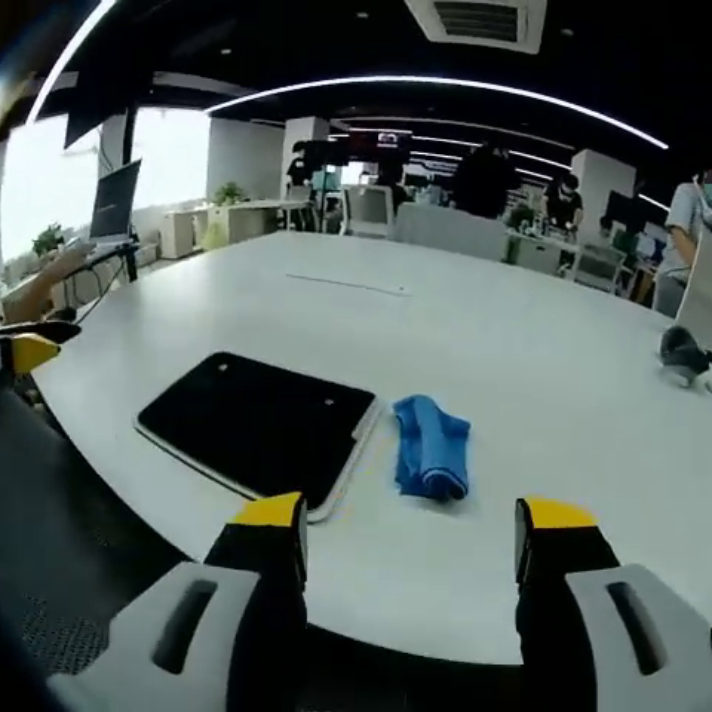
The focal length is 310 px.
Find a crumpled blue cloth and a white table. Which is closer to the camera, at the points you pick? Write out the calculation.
Crumpled blue cloth: pixel (430, 447), depth: about 23.4 cm
White table: pixel (497, 371), depth: about 40.9 cm
Depths: 23.4 < 40.9
Closer: crumpled blue cloth
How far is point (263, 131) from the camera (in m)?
4.50
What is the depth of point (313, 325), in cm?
47.3
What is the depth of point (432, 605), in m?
0.15
